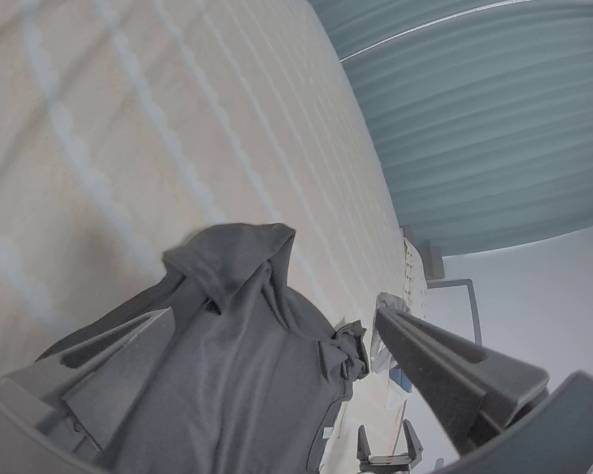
Range to the spot at pixel (426, 309) (cm)?
Answer:
142.5 centimetres
How far is the spot at pixel (360, 249) from me, looking through this camera (cm)?
Answer:
56.9 centimetres
Range to the spot at pixel (331, 223) (cm)?
Answer:
42.6 centimetres
How far does the camera sit from the spot at pixel (94, 88) (cm)?
Answer:
9.9 centimetres
Would you say the spot at pixel (207, 320) is behind the spot at pixel (362, 134), depth-wise, from the camera's view?
Answer:
no
Please report the distance between the lens and the spot at pixel (144, 111). [cm]
Answer:
13.7 centimetres
